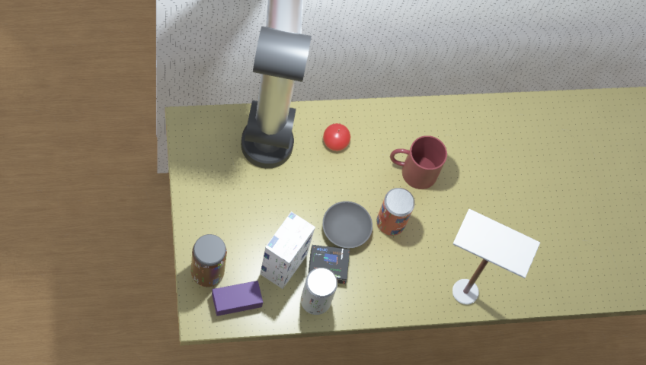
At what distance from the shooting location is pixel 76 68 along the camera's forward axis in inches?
152.05

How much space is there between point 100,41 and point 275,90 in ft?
4.59

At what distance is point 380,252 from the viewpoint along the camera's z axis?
2.94 meters

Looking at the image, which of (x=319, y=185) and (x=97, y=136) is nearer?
(x=319, y=185)

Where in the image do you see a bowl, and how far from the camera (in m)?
[347,224], 2.948 m

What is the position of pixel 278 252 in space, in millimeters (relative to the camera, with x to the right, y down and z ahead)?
(-90, 143, 2733)

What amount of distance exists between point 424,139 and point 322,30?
0.38 m

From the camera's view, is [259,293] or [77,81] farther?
[77,81]

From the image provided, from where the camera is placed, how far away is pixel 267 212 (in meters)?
2.94

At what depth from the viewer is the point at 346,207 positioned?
295.1cm

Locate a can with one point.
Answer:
[318,290]

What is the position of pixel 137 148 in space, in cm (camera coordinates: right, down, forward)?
(-52.1, -9.5, 378.3)

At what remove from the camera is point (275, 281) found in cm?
286.6

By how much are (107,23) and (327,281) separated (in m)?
1.49

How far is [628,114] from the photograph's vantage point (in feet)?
10.31

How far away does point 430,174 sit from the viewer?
2.93 m

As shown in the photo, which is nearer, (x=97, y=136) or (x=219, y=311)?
(x=219, y=311)

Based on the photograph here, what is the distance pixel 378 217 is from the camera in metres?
2.92

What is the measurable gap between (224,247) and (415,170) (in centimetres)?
47.0
